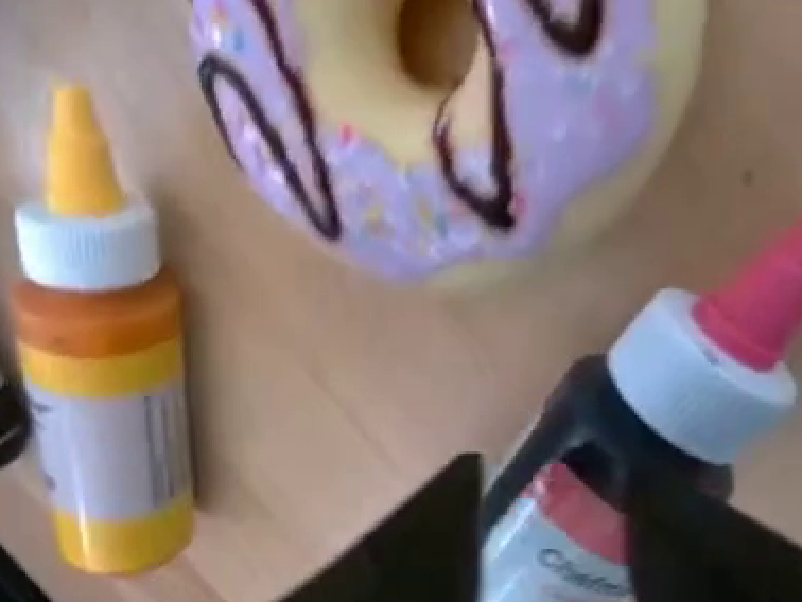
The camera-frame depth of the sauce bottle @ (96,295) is 150mm.
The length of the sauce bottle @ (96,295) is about 118mm.
